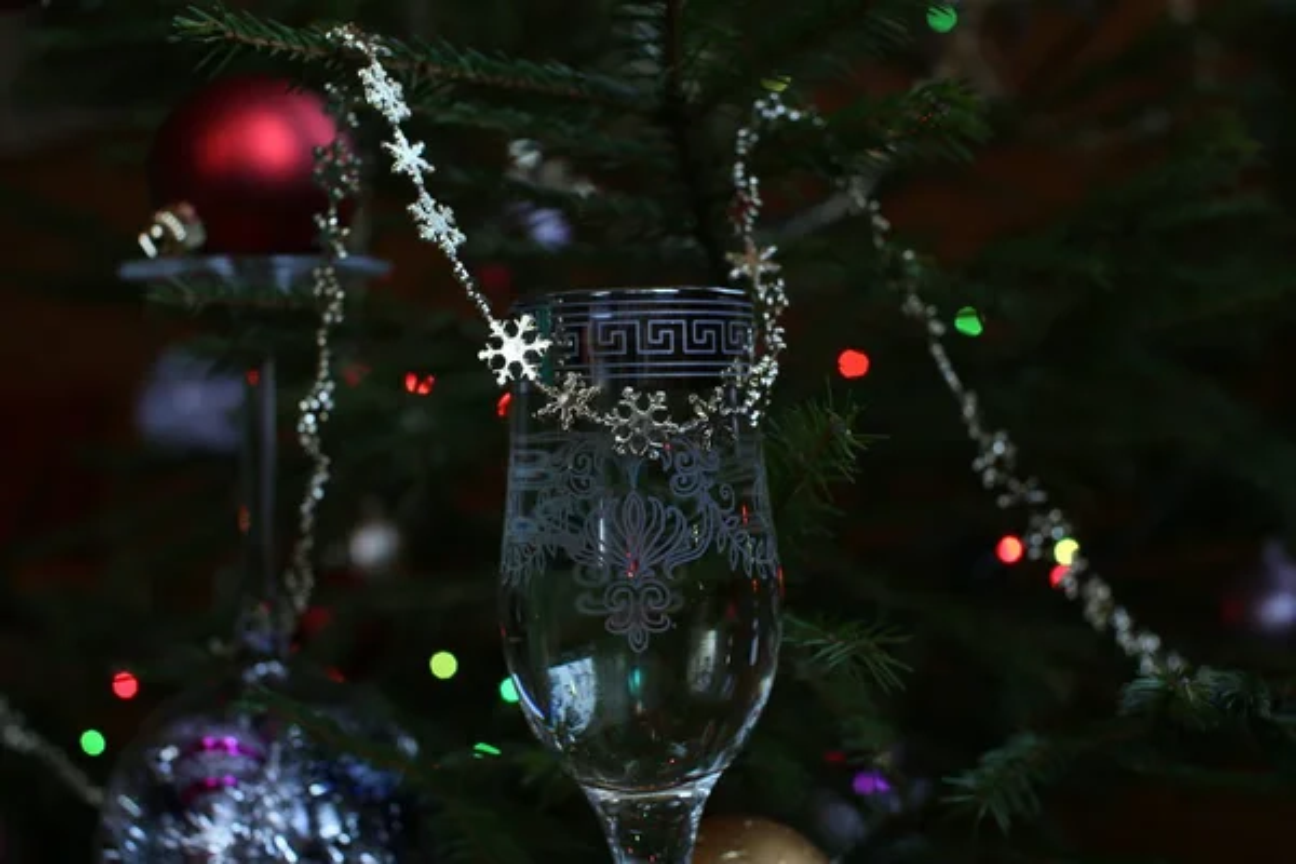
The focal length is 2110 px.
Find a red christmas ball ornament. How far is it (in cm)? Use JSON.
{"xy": [245, 165], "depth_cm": 62.7}
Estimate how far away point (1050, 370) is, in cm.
80.9
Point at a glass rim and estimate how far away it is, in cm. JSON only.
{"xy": [631, 294], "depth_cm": 51.9}
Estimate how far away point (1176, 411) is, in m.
0.83
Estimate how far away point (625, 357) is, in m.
0.52
